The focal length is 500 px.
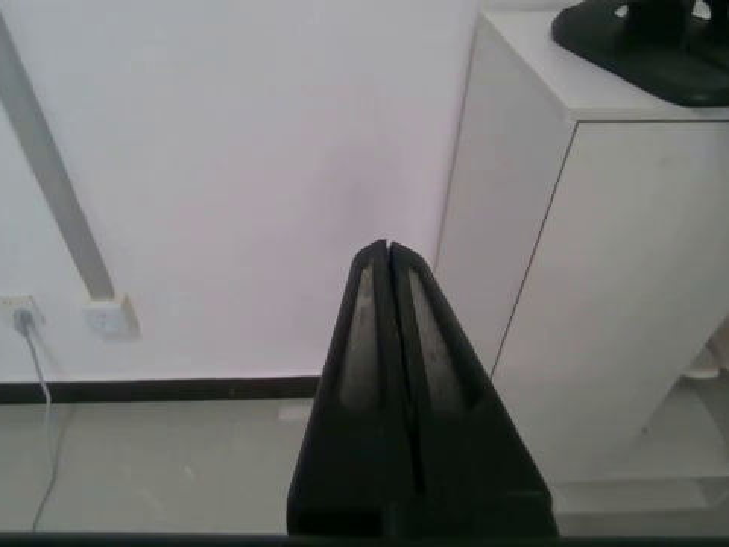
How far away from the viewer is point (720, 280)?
58.4 centimetres

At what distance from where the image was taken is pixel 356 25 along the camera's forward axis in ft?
2.175

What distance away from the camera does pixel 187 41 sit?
0.656 meters

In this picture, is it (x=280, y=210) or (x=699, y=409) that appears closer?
(x=280, y=210)

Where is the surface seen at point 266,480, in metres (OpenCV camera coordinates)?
(-0.208, 0.436, 1.034)

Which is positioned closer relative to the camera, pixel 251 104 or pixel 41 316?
pixel 251 104

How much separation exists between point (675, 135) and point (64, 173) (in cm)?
80.5

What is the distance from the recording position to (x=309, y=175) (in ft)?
2.612

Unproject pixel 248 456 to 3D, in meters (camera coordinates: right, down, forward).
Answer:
(-0.254, 0.396, 1.064)

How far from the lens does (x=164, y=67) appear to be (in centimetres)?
67.4

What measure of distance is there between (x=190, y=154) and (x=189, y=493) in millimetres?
689

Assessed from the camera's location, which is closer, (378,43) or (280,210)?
(378,43)

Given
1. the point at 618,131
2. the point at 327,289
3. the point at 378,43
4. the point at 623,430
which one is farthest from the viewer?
the point at 327,289

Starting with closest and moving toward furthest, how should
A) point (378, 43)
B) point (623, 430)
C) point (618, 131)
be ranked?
1. point (618, 131)
2. point (378, 43)
3. point (623, 430)

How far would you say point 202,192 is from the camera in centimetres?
80.2

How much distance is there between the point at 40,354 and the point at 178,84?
702 millimetres

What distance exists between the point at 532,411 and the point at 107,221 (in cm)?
74.5

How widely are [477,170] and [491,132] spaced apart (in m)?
0.069

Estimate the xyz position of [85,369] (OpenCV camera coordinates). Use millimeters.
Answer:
(-618, 213, 1073)

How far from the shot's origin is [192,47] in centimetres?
66.0

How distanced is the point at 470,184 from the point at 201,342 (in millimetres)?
650

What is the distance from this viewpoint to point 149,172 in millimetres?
771

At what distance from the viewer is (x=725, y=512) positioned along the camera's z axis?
41.91 inches
